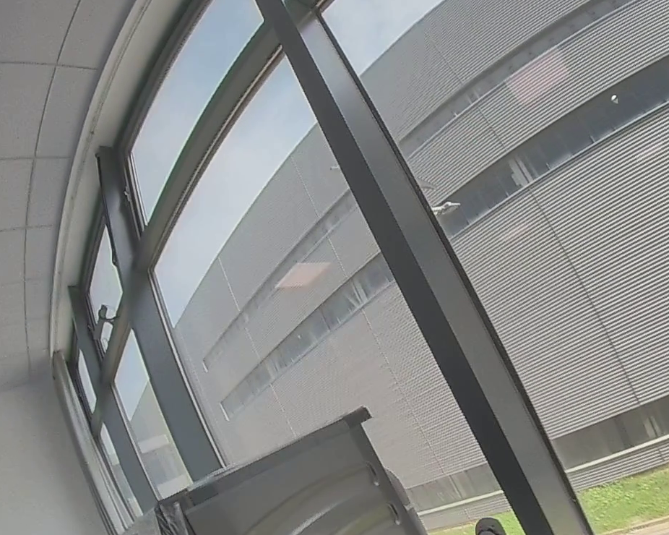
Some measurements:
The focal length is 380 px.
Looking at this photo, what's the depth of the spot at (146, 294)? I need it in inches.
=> 79.6in
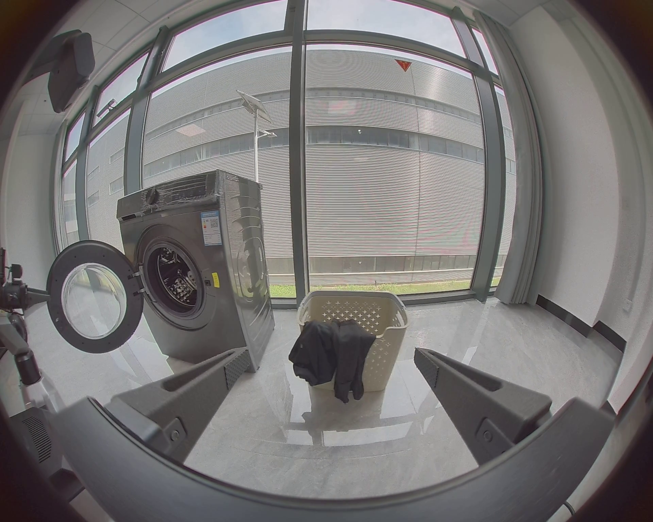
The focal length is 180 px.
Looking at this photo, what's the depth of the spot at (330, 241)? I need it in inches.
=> 46.4in
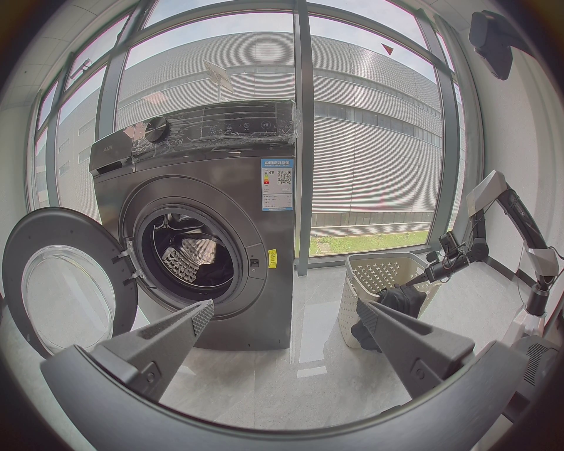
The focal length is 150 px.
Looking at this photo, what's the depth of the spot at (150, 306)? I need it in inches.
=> 15.9in
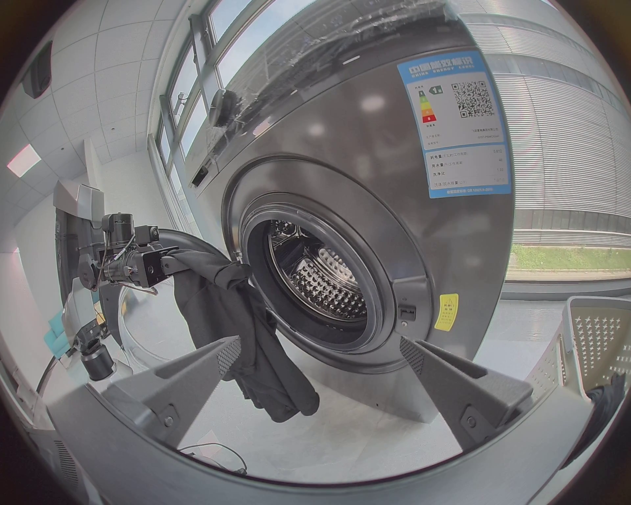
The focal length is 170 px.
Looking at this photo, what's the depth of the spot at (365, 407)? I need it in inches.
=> 16.4in
